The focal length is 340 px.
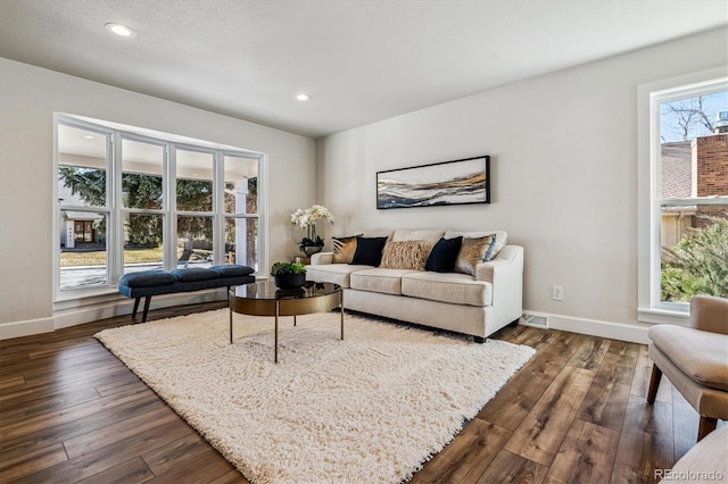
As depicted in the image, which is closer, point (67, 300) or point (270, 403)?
point (270, 403)

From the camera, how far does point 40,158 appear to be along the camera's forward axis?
3.20 meters

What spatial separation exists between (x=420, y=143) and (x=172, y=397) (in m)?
3.65

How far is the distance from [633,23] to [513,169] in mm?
1407

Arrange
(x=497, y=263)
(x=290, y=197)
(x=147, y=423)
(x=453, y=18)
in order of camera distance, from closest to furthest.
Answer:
(x=147, y=423) → (x=453, y=18) → (x=497, y=263) → (x=290, y=197)

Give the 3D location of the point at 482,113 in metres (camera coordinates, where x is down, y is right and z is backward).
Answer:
(-1.42, 1.31, -3.71)

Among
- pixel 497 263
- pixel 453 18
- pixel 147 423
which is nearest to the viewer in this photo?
pixel 147 423

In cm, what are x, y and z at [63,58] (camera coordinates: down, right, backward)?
(-163, -266, -299)

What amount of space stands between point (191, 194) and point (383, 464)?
4.25 metres

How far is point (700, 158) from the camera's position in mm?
2695

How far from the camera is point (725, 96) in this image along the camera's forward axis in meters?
2.62

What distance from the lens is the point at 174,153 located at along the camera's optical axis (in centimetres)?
436

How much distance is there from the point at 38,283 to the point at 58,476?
2718 millimetres

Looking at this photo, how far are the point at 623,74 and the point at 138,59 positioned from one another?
4.24 metres

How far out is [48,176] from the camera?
128 inches

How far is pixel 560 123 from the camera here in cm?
322

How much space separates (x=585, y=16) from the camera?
238 cm

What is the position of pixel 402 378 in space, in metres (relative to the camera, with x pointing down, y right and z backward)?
(0.86, 0.24, -2.11)

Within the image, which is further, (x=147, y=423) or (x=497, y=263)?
(x=497, y=263)

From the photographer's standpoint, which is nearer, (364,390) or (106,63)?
(364,390)

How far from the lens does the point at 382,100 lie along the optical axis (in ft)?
12.9

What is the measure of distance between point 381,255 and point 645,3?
3.03m

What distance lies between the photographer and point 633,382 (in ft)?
6.89
